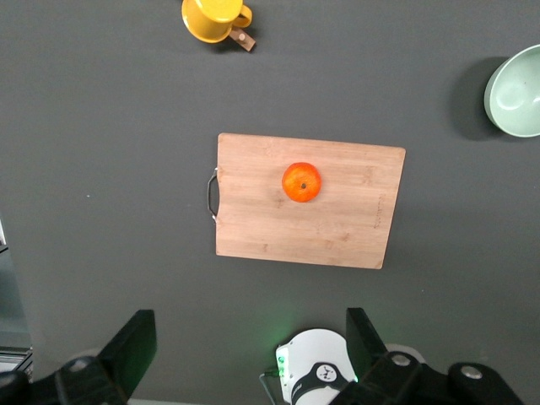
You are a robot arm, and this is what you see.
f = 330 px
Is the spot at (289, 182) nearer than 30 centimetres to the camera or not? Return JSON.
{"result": false}
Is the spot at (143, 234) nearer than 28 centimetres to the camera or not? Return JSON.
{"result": false}
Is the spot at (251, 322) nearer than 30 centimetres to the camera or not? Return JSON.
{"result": false}
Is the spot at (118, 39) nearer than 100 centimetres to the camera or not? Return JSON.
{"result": true}
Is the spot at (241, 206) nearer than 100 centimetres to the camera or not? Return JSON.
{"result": true}
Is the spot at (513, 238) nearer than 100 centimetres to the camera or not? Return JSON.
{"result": true}
